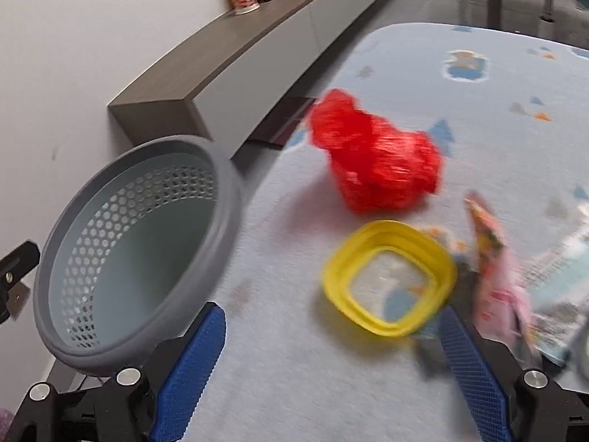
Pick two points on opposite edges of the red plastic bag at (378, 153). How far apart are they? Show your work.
Physical span ≈ 9.2 cm
Opposite edges: (345, 91), (408, 207)
Apparent span = √((408 - 345)² + (207 - 91)²) = 132 px
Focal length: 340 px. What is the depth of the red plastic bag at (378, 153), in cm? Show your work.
Distance = focal length × physical span / apparent span = 340 × 9.2 / 132 = 23.7 cm
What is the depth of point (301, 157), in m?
0.30
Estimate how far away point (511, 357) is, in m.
0.08
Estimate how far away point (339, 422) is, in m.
0.17
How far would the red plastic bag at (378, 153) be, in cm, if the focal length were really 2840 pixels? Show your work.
Distance = focal length × physical span / apparent span = 2840 × 9.2 / 132 = 197.9 cm
